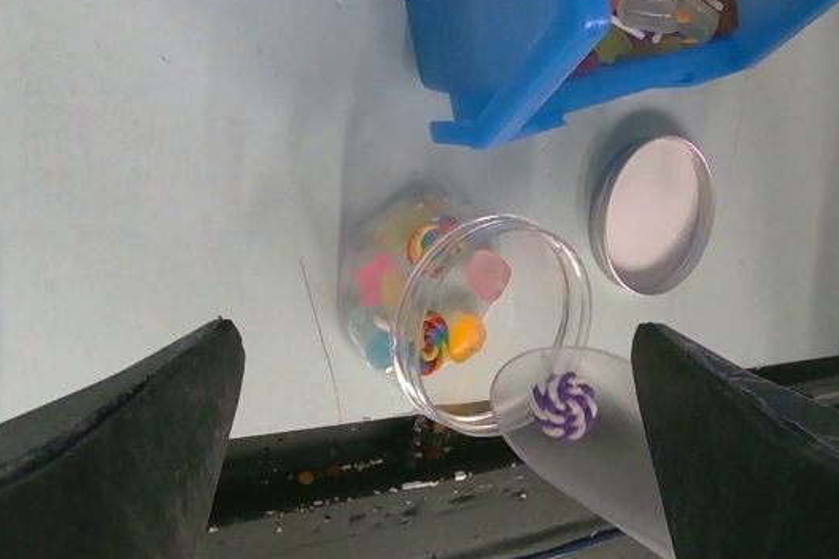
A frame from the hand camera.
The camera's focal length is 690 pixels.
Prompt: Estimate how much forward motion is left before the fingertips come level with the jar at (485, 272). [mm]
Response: approximately 110 millimeters

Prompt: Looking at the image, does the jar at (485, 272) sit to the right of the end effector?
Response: yes

